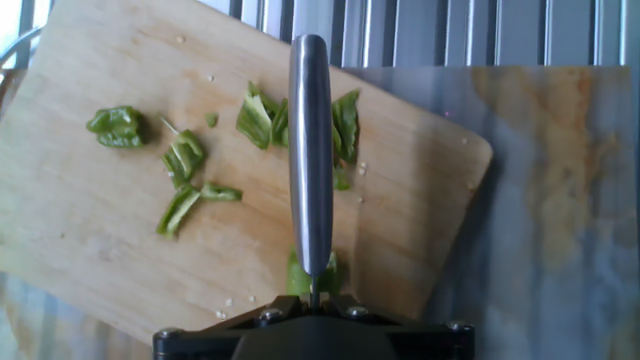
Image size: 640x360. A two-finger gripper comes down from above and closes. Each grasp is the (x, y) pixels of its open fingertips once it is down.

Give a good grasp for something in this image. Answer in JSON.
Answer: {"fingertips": [[119, 95], [121, 162]]}

